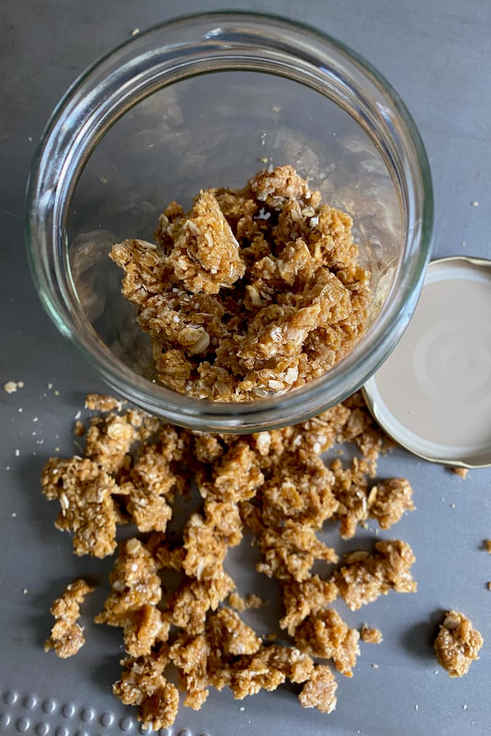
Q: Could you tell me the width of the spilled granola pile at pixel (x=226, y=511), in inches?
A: 4.7 in.
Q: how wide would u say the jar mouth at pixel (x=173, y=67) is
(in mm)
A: 94 mm.
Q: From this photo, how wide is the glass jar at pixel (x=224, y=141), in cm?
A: 9.7 cm.
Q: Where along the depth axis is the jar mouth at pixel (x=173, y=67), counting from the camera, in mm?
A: 221 mm.
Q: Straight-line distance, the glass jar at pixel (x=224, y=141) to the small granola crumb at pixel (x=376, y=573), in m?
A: 0.126 m.
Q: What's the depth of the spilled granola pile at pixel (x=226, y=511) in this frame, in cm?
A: 25.7 cm.
